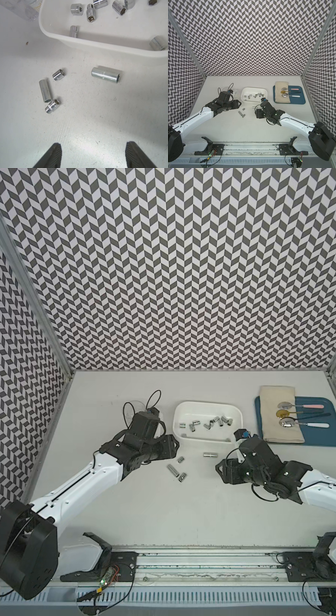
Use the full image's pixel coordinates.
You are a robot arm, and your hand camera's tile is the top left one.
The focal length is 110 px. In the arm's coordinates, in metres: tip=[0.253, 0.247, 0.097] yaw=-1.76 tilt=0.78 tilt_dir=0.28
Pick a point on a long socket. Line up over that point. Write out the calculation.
Long socket: pixel (105, 74)
Spot straight below the gripper: (109, 129)
Offset right in the image ≈ 0.001 m
Offset up in the image ≈ 0.082 m
Image right, in the arm's axes = (cos(yaw), sin(yaw)) = (cos(-1.76), sin(-1.76)) = (-0.188, -0.982)
Image up, in the arm's axes = (-sin(yaw), cos(yaw)) = (0.982, -0.188)
Move = offset right × image right + offset up × image up = 0.001 × (-0.188, -0.982) + 0.082 × (0.982, -0.188) = (0.080, -0.016) m
New position = tip + move = (0.253, 0.247) + (0.080, -0.016) = (0.333, 0.231) m
Distance to move = √(0.080² + (-0.016)²) = 0.082 m
Already lined up (within 0.02 m)? 0.082 ≥ 0.02, so no
